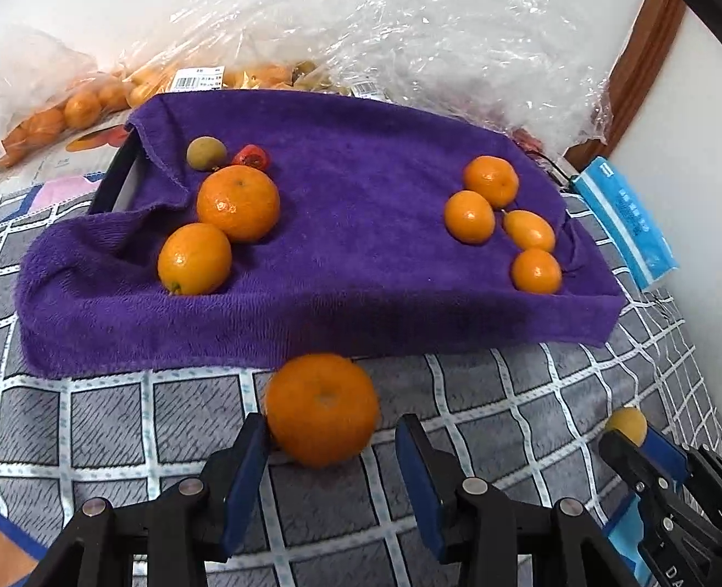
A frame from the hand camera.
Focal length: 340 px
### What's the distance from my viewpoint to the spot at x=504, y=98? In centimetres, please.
28.1cm

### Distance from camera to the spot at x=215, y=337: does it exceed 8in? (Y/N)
N

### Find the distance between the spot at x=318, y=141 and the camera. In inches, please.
9.6in

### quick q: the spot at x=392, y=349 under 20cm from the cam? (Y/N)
Y

